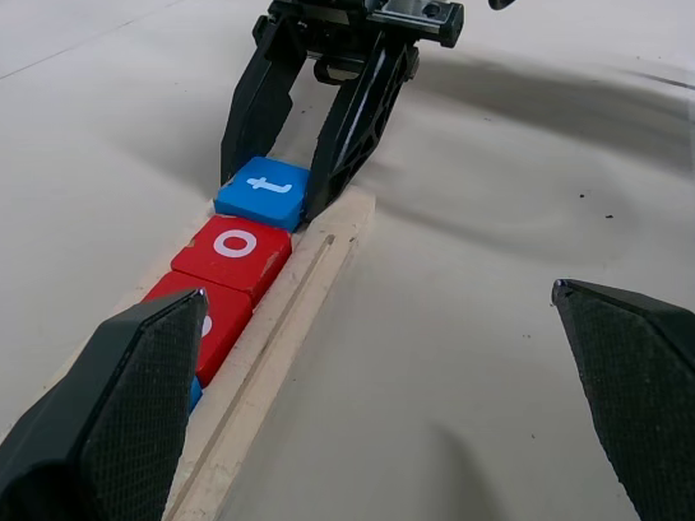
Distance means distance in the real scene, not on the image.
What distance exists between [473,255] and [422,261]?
20 millimetres

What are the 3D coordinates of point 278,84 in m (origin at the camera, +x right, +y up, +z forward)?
(-0.030, 0.077, 0.220)

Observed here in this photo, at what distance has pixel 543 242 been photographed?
0.629 ft

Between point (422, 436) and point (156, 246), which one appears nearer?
point (422, 436)

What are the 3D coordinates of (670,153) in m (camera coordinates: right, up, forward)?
(0.155, 0.051, 0.241)

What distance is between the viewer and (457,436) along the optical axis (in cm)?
13.2

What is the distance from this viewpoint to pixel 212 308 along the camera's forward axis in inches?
5.94

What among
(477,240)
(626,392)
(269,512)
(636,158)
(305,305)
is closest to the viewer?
(626,392)

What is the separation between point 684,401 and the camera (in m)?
0.066

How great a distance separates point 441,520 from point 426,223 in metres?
0.112

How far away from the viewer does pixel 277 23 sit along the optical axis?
21.6 centimetres

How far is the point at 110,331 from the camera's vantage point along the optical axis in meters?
0.074

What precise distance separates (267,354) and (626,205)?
0.161 metres

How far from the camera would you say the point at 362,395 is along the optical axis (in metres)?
0.141

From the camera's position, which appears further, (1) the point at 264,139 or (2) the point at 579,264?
(1) the point at 264,139

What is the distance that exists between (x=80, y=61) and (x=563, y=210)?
11.40 inches

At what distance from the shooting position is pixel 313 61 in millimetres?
302

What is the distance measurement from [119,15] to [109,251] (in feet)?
0.866

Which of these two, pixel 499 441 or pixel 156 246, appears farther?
pixel 156 246

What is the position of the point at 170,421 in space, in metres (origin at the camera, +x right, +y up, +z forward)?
(-0.029, -0.027, 0.082)

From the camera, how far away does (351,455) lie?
0.419 ft

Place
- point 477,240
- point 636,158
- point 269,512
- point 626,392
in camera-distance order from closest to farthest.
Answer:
point 626,392 < point 269,512 < point 477,240 < point 636,158

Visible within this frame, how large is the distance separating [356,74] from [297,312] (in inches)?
4.60
